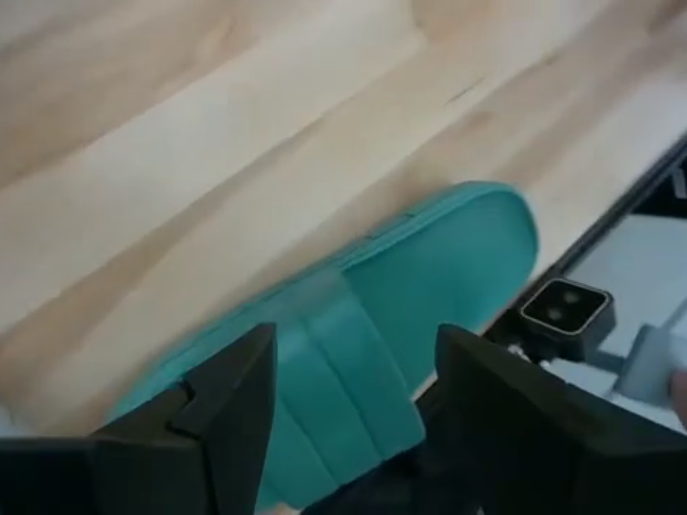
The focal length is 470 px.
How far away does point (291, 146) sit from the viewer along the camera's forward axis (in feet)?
0.871

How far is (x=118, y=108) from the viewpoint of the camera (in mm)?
215

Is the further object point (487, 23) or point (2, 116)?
point (487, 23)

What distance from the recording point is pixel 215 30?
231 millimetres

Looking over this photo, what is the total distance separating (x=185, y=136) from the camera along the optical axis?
234 mm

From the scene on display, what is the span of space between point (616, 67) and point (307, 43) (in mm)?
304

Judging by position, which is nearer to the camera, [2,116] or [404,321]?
[2,116]

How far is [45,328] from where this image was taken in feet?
0.710

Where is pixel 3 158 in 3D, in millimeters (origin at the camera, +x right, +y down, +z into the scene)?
(-150, -44, 195)

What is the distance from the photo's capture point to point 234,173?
25.1 centimetres

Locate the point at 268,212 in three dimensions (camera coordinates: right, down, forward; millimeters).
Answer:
(-44, -26, 266)

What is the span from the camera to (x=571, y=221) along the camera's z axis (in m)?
0.421

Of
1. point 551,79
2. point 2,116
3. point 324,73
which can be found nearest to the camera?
point 2,116

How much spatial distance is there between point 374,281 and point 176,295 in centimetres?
11.1

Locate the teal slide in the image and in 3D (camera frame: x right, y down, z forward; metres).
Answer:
(427, 301), at (0.052, 0.027, 0.294)

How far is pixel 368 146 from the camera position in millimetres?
294

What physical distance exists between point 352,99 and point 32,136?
0.563 feet

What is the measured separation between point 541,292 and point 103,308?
0.988ft
